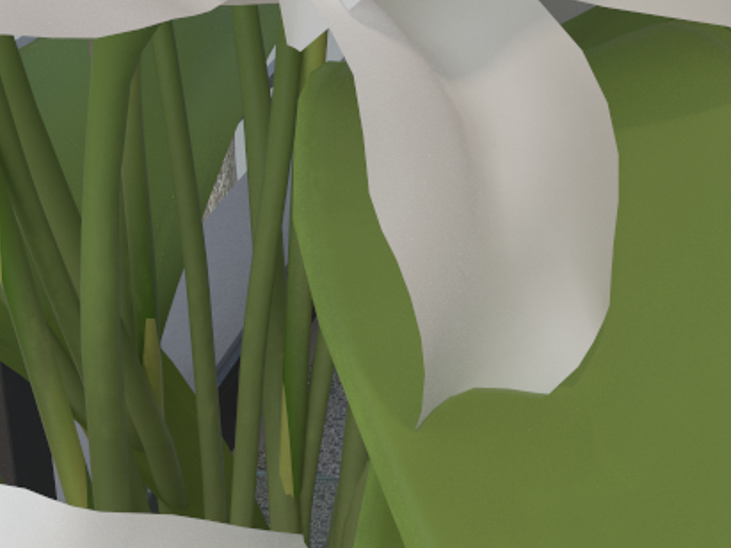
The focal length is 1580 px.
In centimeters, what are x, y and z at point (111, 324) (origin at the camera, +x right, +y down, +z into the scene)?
(-4, 1, 27)

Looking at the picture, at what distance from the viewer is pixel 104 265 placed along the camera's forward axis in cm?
26

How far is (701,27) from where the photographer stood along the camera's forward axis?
213mm

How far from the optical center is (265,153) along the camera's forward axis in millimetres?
338

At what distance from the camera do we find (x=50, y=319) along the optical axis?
0.45 meters

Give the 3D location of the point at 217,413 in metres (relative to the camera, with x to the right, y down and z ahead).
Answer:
(-0.04, 0.03, 0.40)

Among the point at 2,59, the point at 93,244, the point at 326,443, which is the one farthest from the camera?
the point at 326,443

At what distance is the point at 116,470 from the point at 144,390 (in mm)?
96

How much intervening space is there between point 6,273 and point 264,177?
0.07 metres

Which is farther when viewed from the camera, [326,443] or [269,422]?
[326,443]

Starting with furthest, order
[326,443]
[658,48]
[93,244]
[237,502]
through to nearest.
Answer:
[326,443] > [237,502] > [93,244] > [658,48]

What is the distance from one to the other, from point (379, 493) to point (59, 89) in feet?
0.90

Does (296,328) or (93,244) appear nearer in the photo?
(93,244)

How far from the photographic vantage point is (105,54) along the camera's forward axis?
0.76ft

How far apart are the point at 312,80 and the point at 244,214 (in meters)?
3.34

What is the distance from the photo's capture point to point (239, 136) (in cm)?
239

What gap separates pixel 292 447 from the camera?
381 millimetres

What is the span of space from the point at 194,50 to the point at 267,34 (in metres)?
0.03

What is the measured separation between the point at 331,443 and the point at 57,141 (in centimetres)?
140

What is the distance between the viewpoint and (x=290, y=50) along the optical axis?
0.33m

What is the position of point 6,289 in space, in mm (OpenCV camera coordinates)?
(-67, 3, 296)

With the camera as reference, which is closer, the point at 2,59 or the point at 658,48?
the point at 658,48

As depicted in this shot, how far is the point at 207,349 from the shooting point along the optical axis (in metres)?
0.39
